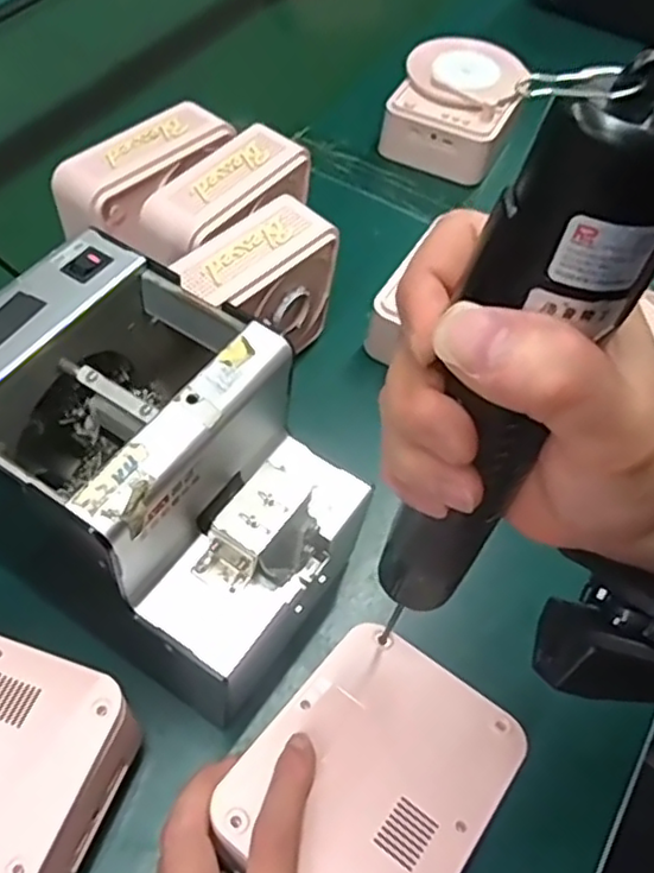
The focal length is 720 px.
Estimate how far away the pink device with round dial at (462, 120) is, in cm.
63.2
